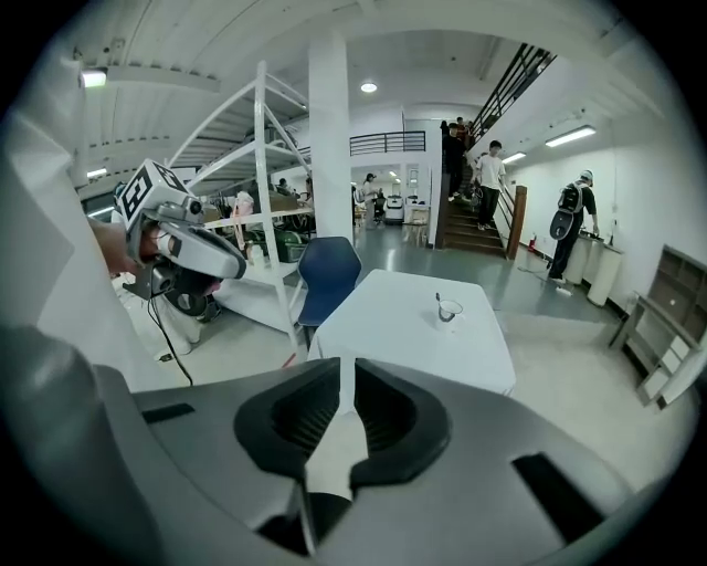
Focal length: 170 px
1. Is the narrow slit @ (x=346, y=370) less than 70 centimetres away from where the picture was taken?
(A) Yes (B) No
A
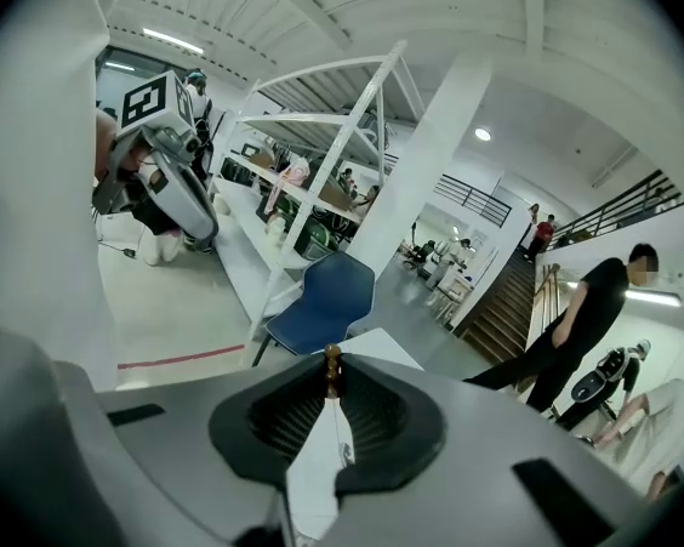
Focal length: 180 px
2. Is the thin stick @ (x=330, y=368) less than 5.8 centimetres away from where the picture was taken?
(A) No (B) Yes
A
